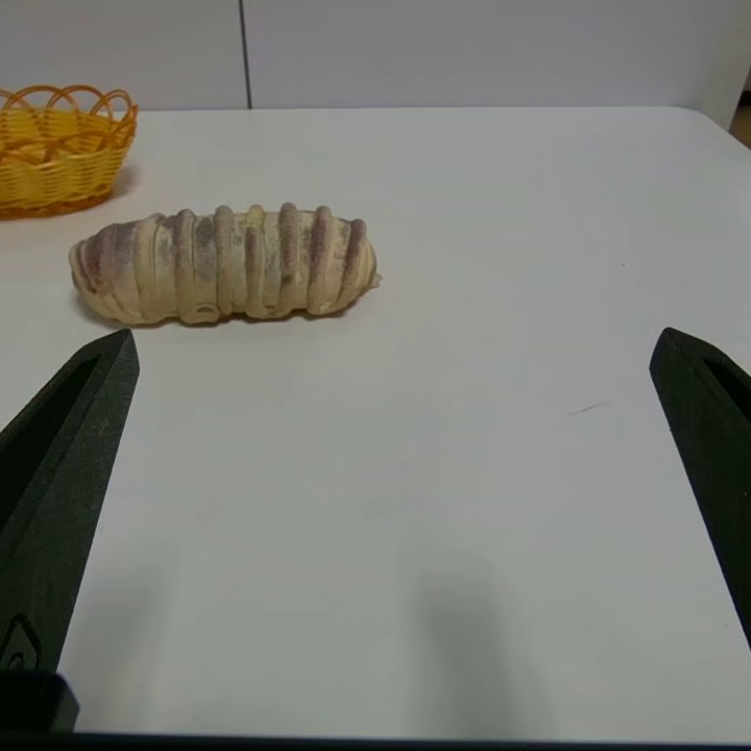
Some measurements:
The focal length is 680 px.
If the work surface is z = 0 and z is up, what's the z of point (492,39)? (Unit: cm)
approx. 5.6cm

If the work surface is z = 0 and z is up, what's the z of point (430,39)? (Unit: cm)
approx. 5.6cm

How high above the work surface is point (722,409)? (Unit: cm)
approx. 12.9cm

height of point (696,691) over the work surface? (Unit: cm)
approx. 0.0cm

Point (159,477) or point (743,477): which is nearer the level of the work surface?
point (159,477)

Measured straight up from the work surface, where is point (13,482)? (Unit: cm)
approx. 13.1cm

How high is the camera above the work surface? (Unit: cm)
approx. 19.3cm

